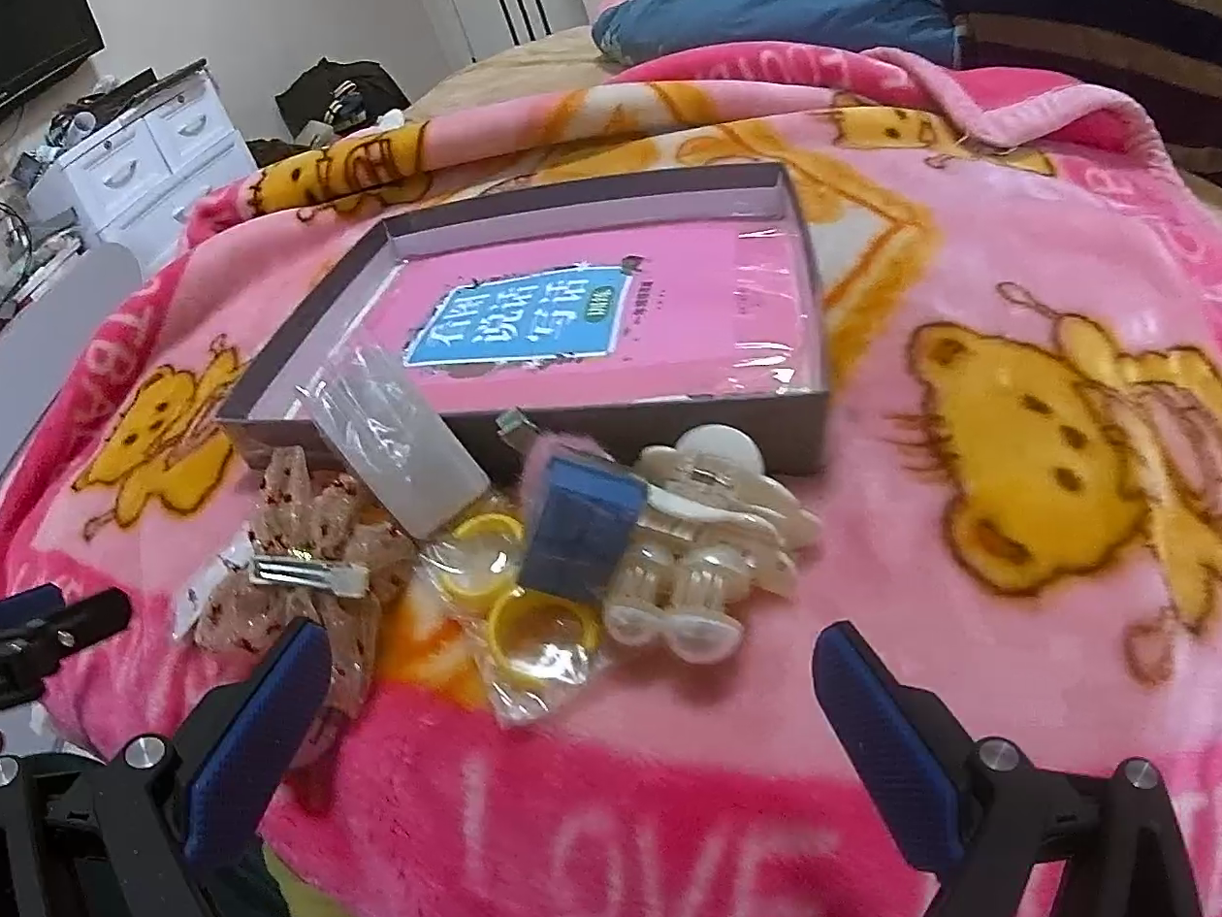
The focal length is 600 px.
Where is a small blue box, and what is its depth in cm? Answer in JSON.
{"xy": [589, 508], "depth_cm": 17.7}
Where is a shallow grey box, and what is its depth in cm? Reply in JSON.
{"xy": [664, 193], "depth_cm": 36.8}
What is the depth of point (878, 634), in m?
0.167
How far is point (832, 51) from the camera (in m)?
0.431
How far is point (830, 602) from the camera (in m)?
0.180
